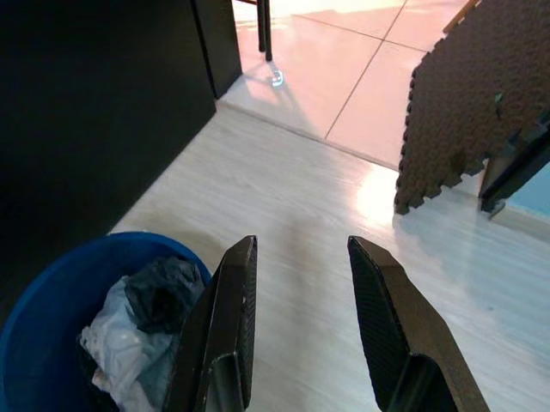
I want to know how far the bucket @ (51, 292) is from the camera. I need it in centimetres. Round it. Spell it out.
Fifty-two centimetres.
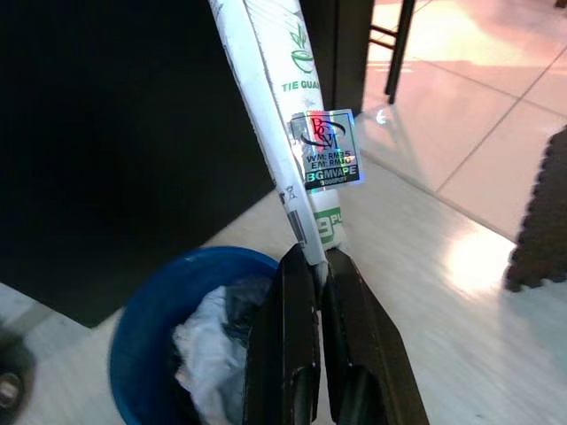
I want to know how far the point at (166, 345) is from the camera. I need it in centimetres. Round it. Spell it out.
Sixty-three centimetres.
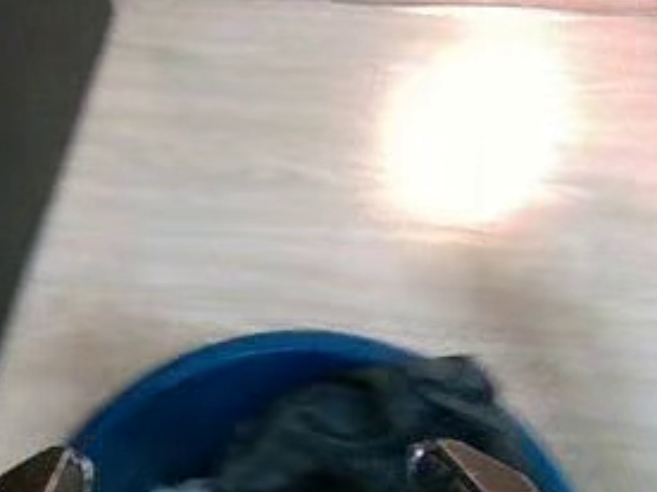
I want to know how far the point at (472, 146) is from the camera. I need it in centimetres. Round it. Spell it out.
Ninety-two centimetres.
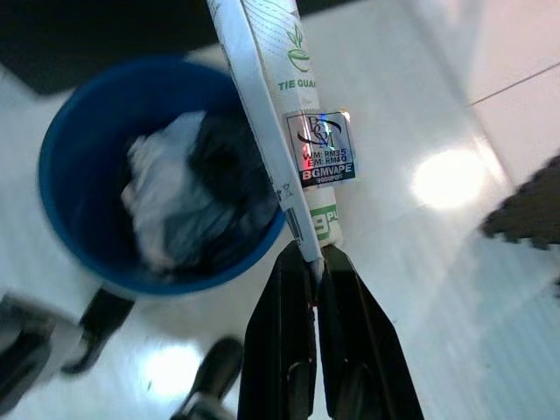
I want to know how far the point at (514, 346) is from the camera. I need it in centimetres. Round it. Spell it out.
Seventy-four centimetres.
